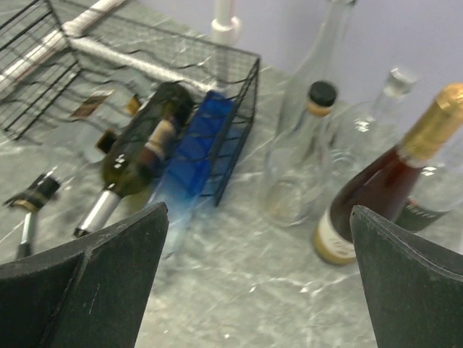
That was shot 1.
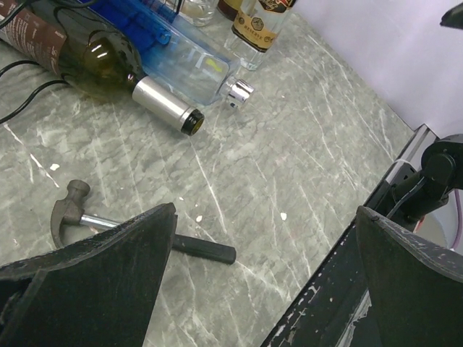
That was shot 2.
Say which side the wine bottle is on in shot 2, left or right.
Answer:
Left.
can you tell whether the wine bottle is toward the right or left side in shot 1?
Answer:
Right.
